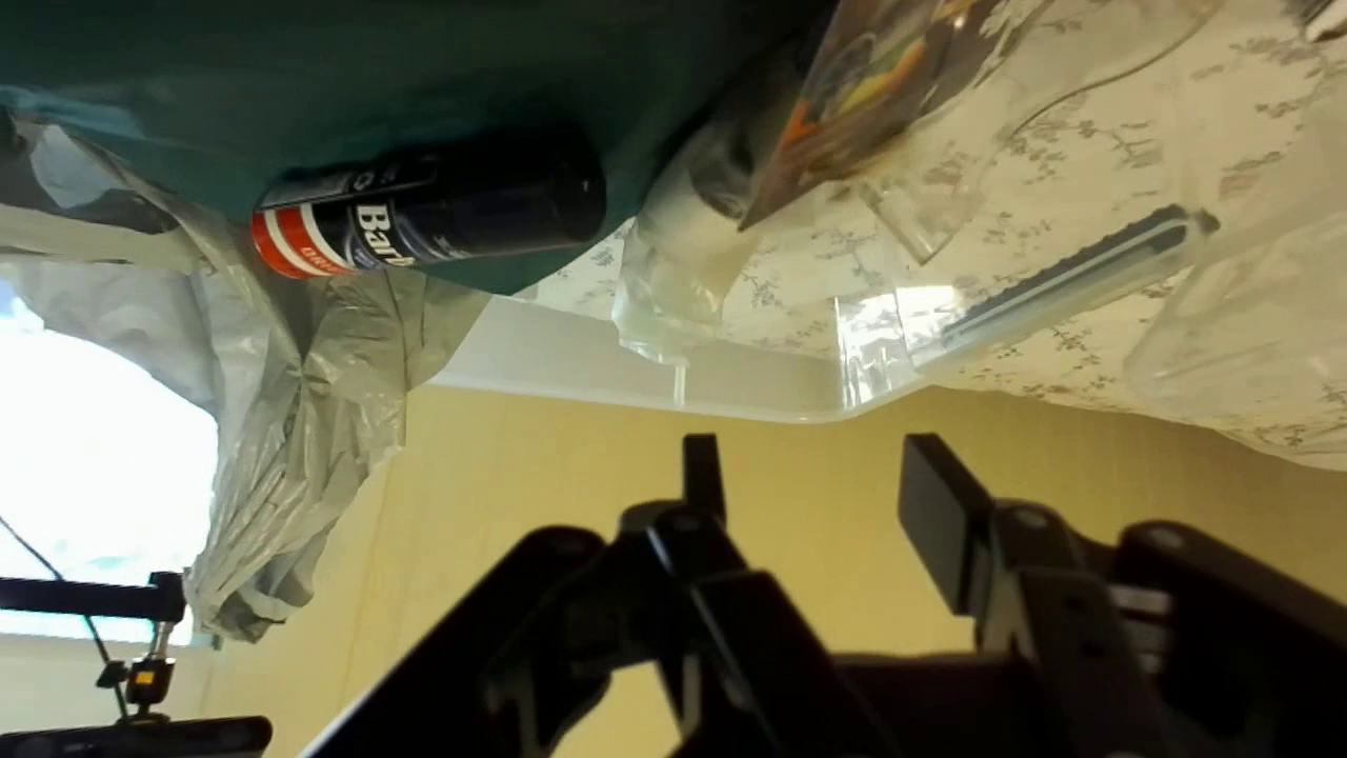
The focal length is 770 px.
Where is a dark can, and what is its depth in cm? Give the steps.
Location: (431, 205)
Edge pixels: (421, 146), (434, 263)
Apparent span = √((434 - 421)² + (263 - 146)²) = 118 px
Actual span ≈ 3.7 cm
Distance from the camera = focal length · actual span / apparent span = 770 · 3.7 / 118 = 24.1 cm
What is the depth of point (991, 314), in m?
0.360
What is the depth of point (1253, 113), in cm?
52.4
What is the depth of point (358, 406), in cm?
37.7
